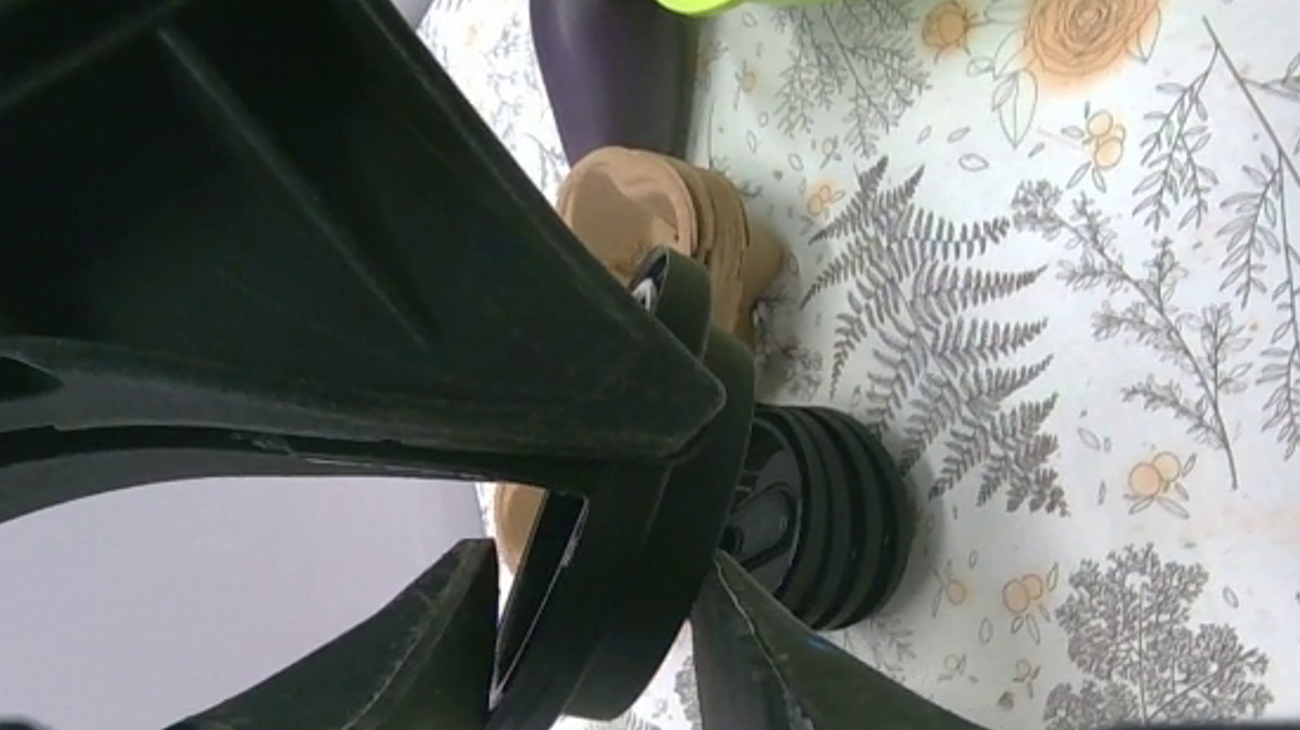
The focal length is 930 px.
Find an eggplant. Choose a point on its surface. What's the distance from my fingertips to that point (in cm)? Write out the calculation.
Where the fingertips would meet: pixel (594, 565), depth ≈ 14.9 cm
Eggplant: pixel (613, 53), depth ≈ 43.1 cm
Forward = object depth - fingertip depth = 43.1 - 14.9 = 28.2 cm
Right of the fingertips ≈ 0.6 cm
Down from the fingertips ≈ -20.4 cm
Straight-line distance = √(forward² + right² + down²) = √(28.2² + 0.6² + (-20.4)²) = 34.8 cm
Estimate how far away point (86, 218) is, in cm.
10.5
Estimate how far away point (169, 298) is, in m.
0.108
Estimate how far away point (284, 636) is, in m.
0.584
